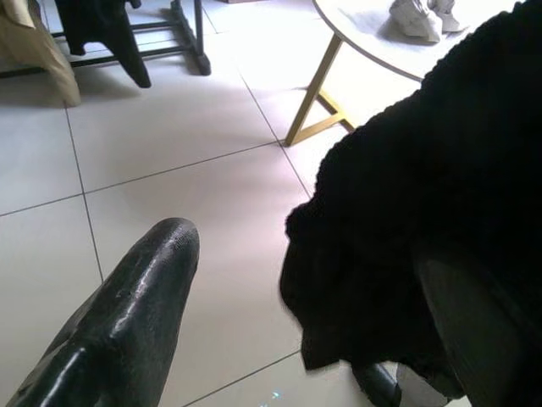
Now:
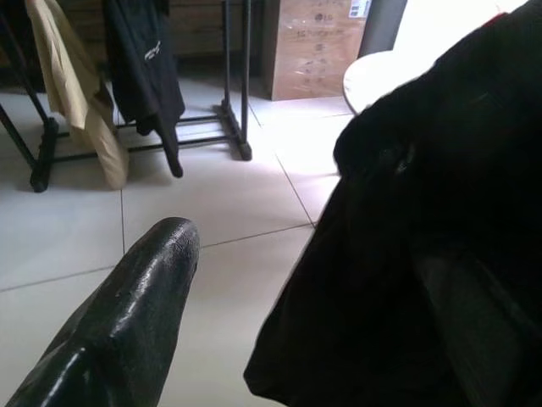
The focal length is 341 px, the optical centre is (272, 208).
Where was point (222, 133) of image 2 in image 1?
[175, 43]
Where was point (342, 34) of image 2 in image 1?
out of view
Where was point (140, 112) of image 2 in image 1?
[75, 18]
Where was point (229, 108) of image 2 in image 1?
[180, 12]
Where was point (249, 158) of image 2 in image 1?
[208, 73]
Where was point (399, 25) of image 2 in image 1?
out of view
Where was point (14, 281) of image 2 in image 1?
out of view
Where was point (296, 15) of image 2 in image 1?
out of view
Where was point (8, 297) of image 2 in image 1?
out of view
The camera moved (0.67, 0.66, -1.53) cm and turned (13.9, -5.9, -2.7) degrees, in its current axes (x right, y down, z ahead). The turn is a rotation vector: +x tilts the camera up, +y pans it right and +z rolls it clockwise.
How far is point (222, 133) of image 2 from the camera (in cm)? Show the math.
In image 1: (175, 43)
Lens distortion: small
Corrected for the turn = (175, 43) rotated by (-13.9, 5.9, 2.7) degrees = (223, 135)
Disparity in y = 135 - 133 = 2 px, too small to triangulate
Depth ≈ 131.7 cm
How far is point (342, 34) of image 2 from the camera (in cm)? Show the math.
In image 1: out of view, so can't triangulate
Depth ≈ 141.1 cm
